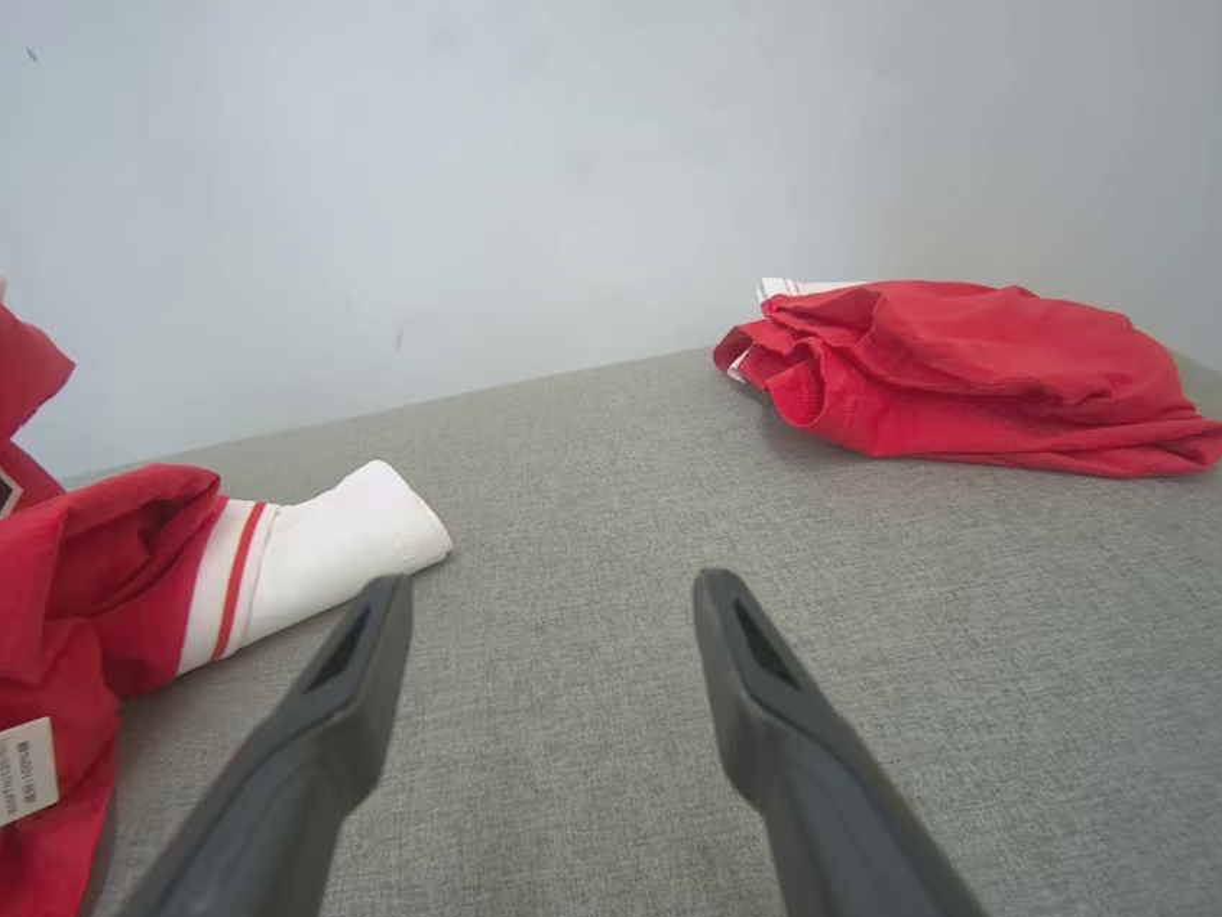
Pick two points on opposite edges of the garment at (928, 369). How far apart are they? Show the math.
Physical size ~ 19.2 cm
Endpoints: (715, 351), (1181, 392)
Size in pixels = sqrt((1181 - 715)**2 + (392 - 351)**2) = 468 px
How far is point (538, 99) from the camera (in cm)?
48.6
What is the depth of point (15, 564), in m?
0.173
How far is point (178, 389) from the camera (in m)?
0.567
